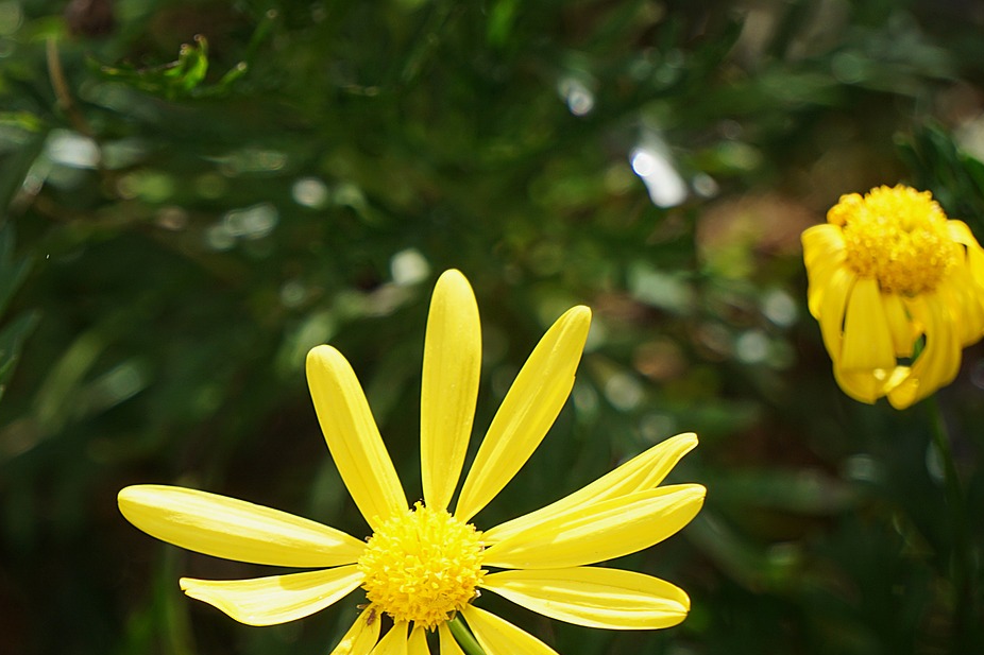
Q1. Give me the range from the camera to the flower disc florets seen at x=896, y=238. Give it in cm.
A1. 19.1

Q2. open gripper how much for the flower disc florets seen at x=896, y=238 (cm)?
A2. 1.3

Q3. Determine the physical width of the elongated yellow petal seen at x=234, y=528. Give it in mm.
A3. 6

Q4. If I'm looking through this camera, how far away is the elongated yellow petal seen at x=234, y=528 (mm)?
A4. 189

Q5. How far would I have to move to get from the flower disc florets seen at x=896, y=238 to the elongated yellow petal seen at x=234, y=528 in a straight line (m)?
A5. 0.073

